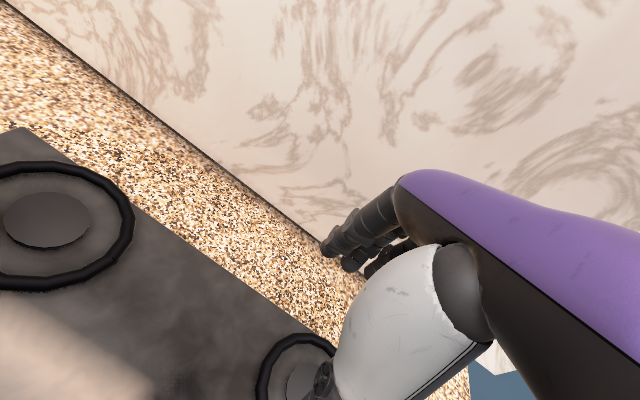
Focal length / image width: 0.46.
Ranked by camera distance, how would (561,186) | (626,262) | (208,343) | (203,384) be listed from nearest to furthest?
(626,262) < (203,384) < (208,343) < (561,186)

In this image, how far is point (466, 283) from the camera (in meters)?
0.112

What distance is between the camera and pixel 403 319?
121 mm

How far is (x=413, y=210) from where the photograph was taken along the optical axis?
0.170 metres

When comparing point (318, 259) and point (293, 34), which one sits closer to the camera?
point (293, 34)

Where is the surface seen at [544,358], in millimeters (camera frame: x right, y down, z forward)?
(59, 41, 80)

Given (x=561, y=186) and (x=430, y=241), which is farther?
(x=561, y=186)

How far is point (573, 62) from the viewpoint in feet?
1.437

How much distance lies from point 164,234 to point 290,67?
0.382 meters

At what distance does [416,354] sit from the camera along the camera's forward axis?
119 mm

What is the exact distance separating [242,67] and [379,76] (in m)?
0.259

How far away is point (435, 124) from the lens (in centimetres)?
54.0

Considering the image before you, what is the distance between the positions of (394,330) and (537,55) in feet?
1.653

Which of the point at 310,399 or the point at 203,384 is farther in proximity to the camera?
the point at 203,384

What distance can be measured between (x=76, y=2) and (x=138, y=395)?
0.724m

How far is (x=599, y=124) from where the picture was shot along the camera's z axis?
0.470 m

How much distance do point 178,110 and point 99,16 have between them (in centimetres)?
22.0

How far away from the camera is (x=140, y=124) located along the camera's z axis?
2.277 ft

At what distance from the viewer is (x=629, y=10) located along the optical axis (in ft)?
1.290

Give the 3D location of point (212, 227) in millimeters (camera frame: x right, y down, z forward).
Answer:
(-226, 58, 646)

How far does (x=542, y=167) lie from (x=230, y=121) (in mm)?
599

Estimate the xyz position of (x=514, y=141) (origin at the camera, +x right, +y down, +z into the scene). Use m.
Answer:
(0.327, -0.098, 0.518)

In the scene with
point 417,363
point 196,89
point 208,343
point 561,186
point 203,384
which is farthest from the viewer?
point 196,89
